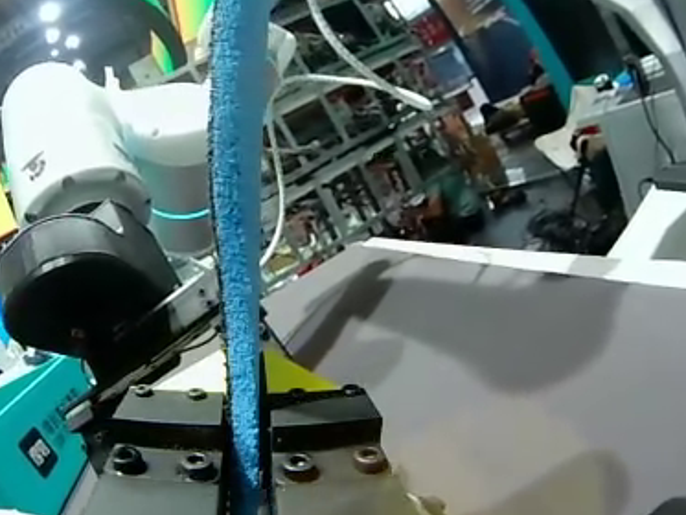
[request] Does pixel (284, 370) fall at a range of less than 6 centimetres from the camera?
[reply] Nope.
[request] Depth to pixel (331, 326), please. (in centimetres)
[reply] Pixel (331, 326) appears at a camera distance of 57.1 centimetres.
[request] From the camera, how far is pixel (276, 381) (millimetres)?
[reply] In camera coordinates, pixel (276, 381) has a depth of 98 millimetres.
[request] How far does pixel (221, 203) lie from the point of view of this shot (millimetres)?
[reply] The camera is separated from pixel (221, 203) by 72 millimetres.
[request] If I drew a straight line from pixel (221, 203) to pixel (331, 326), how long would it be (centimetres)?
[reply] The estimated distance from pixel (331, 326) to pixel (221, 203) is 51.2 centimetres.
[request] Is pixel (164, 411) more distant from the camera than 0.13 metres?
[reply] Nope.
